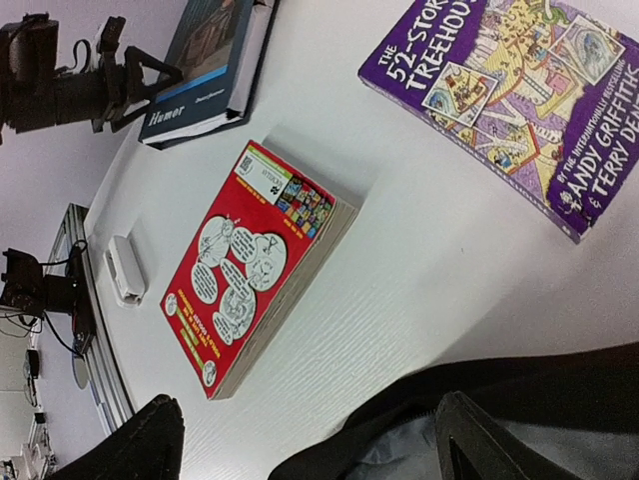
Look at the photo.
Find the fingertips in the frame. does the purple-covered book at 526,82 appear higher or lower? Higher.
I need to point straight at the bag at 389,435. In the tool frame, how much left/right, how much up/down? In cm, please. right 3.3, down 5.4
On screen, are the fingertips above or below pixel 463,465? Above.
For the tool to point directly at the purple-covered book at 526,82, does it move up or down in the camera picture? up
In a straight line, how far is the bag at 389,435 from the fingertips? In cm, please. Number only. 6.7
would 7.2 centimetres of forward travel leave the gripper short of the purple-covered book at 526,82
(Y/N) Y.
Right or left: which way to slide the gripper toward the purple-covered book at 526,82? right
